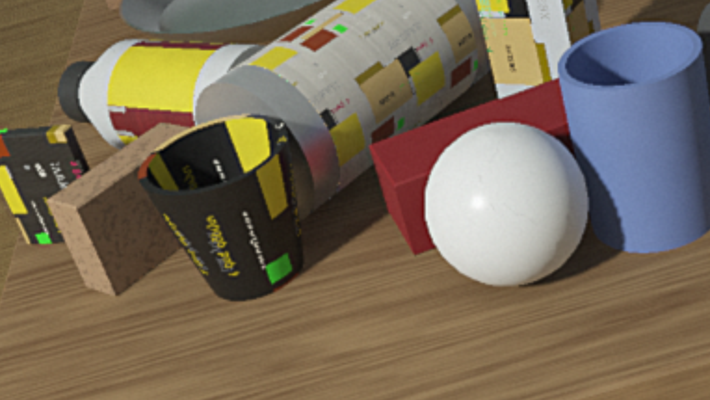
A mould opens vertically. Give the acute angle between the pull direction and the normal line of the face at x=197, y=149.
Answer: 81°.
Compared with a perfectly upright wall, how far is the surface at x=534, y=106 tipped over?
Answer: 90°.
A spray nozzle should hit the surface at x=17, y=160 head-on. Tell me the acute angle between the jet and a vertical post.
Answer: 90°.
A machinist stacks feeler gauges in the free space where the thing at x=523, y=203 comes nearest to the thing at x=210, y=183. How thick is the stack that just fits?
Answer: 5.5 centimeters.
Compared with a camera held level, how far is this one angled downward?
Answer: 29°.
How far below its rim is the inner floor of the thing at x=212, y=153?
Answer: 5.1 centimeters.
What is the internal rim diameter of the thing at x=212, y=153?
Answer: 5.1 centimeters.
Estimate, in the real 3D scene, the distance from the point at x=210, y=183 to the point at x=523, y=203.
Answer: 14.5 centimeters.
